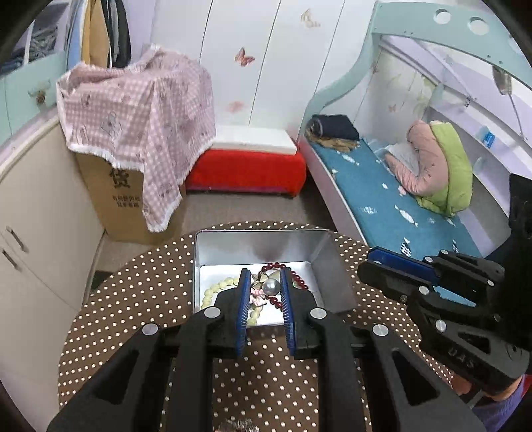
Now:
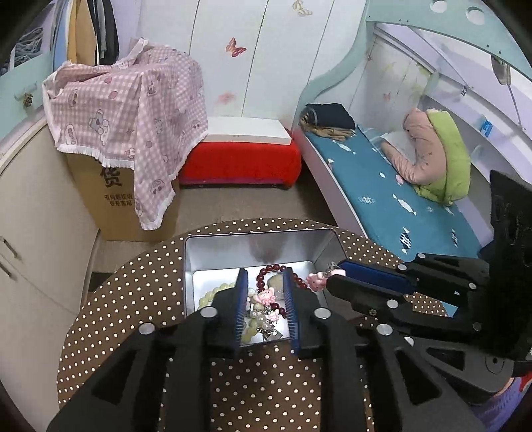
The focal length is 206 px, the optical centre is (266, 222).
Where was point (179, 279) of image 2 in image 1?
[186, 273]
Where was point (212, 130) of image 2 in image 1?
[219, 138]
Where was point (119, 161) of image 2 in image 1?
[129, 163]
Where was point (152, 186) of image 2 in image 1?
[161, 189]
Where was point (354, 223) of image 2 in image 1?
[355, 231]
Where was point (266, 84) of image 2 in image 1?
[274, 94]
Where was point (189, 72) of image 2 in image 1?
[199, 80]
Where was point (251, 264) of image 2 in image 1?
[254, 261]
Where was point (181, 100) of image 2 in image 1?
[190, 107]
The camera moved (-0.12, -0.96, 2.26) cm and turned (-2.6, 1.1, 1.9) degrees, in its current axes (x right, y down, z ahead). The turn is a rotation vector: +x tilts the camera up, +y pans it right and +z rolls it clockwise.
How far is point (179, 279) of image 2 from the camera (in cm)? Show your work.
Match in image 1: (186, 273)
Lens distortion: too large to triangulate
Depth by eye ≈ 20.8 cm
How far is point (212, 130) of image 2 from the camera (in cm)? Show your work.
Match in image 1: (219, 138)
Lens distortion: too large to triangulate
Depth by eye ≈ 110.3 cm
